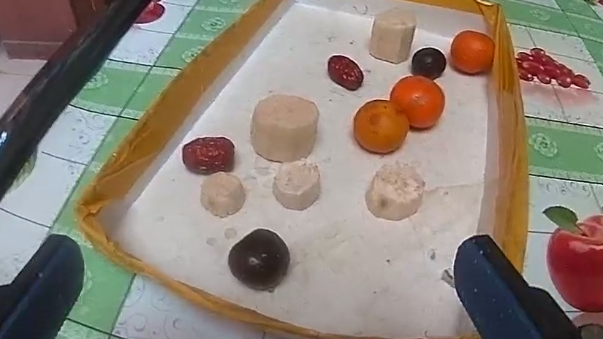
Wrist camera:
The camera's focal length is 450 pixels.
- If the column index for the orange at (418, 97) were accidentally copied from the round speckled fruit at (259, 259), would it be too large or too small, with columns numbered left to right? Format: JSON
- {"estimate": "too small"}
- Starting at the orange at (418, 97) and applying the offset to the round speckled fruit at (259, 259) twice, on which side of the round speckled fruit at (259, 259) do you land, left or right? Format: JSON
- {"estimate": "left"}
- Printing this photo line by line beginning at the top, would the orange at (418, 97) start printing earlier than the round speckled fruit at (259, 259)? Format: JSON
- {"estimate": "yes"}
